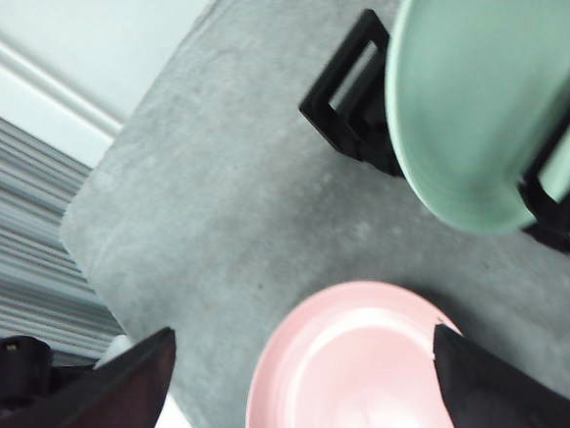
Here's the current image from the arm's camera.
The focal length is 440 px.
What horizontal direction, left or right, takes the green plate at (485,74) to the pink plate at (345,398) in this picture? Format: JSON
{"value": "left"}
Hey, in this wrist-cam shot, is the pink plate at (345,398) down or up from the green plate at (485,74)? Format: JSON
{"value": "down"}
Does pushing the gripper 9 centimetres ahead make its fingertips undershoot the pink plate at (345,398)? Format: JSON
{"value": true}
